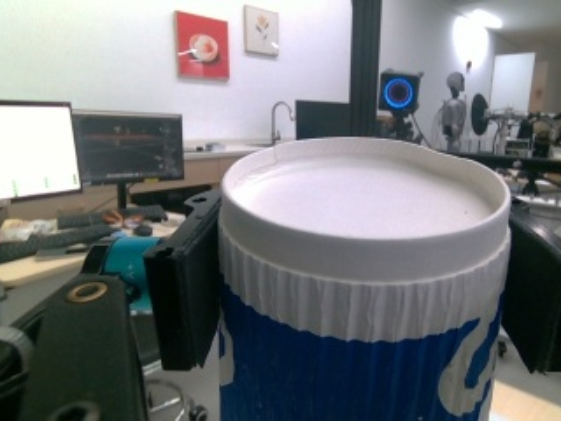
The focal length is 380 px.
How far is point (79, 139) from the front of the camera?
168.0 cm

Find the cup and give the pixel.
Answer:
(365, 290)

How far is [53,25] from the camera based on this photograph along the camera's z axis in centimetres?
243.6

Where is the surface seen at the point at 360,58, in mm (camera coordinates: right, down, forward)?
(286, -541, 1331)

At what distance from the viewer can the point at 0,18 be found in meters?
2.271

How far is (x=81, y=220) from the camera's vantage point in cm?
170.4

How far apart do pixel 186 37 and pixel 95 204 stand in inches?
60.52

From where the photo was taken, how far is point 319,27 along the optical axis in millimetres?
3848

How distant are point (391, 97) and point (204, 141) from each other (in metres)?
2.133

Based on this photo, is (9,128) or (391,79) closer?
(391,79)

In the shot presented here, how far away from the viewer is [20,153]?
1467 mm

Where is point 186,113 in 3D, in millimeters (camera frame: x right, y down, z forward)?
(-731, -769, 3085)

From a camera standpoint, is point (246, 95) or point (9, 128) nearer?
point (9, 128)

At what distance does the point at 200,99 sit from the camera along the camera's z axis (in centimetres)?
315.0

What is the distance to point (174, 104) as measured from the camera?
3009 millimetres

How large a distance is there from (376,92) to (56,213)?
1.737 metres

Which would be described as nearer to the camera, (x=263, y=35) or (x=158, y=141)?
(x=158, y=141)

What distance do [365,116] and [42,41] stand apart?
212.3 cm
